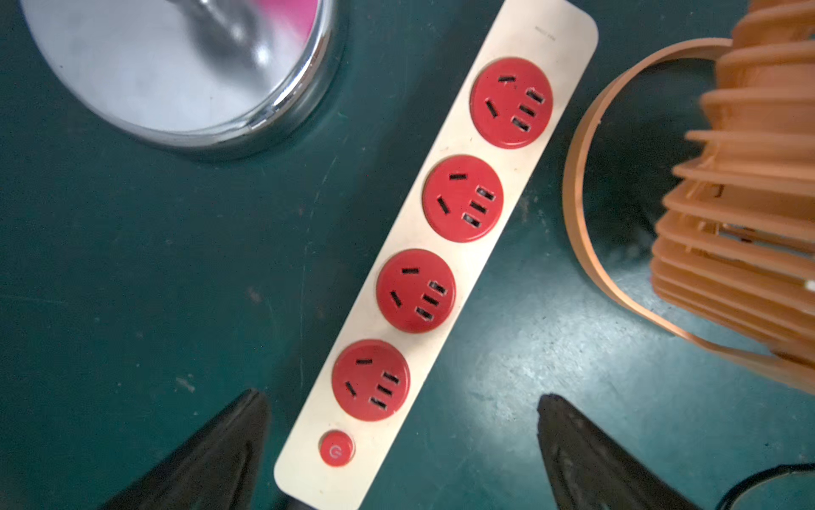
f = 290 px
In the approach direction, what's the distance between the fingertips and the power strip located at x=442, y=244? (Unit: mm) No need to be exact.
54mm

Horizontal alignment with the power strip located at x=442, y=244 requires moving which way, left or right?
right

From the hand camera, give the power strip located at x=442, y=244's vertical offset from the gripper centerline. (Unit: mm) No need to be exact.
30mm up

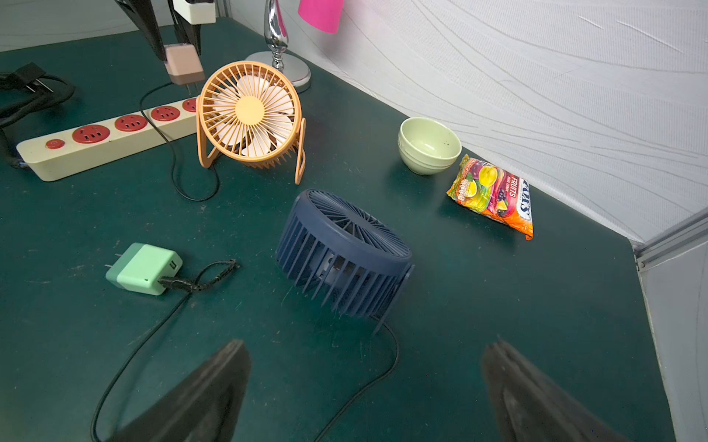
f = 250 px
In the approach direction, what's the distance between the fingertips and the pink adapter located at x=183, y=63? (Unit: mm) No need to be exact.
332mm

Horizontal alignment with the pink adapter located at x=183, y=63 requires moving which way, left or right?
left

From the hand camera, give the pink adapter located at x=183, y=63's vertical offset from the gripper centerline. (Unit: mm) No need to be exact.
112mm up

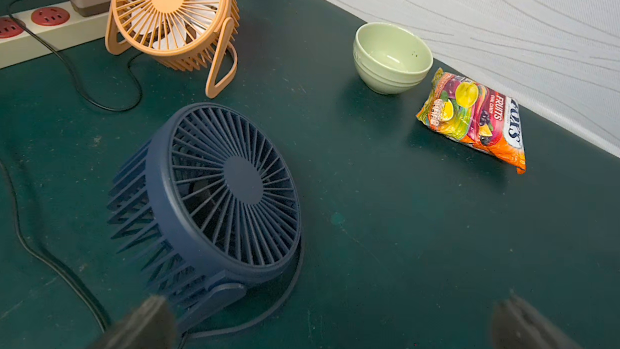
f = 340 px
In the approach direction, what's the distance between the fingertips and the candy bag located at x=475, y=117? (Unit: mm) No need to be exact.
360mm

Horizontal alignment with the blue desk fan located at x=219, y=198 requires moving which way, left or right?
left

